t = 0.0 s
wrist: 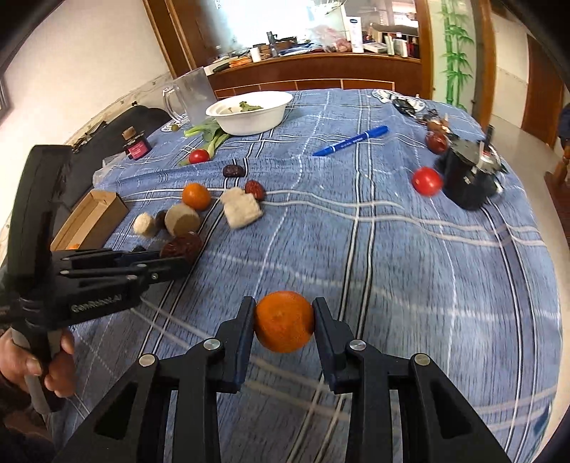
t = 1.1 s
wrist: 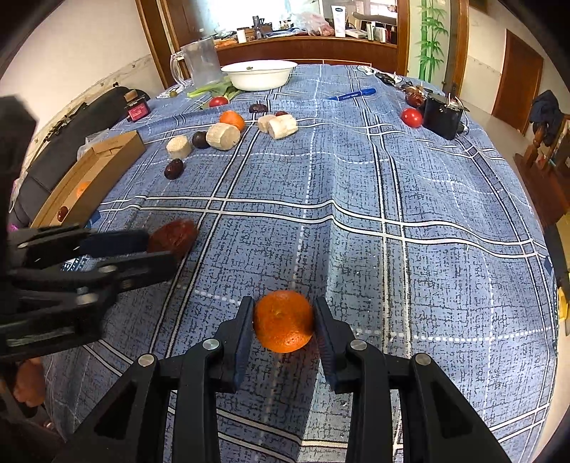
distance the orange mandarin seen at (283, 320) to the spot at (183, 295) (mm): 82
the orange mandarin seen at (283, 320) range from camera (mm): 101
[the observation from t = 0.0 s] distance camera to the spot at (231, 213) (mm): 194
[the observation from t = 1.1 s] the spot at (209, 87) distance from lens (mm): 386
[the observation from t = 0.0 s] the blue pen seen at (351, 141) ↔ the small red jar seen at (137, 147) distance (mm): 507
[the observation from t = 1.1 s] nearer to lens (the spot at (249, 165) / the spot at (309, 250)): spot at (309, 250)
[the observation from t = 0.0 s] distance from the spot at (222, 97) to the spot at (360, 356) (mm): 1315
